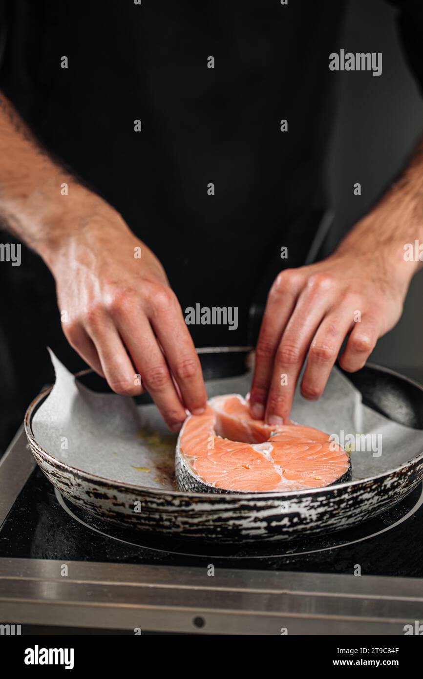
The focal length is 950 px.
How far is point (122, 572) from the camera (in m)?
0.584
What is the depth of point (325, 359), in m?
0.701
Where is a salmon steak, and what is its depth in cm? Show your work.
Position in the image: (254, 454)
Edge pixels: (177, 444), (350, 464)
Size in the image = sqrt((350 - 177)**2 + (464 - 444)**2) = 174 px
True size ~ 12.0 cm
Distance from the camera = focal length * true size / size in the image = 950 * 12.0 / 174 = 65.5 cm
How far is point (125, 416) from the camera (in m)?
0.763
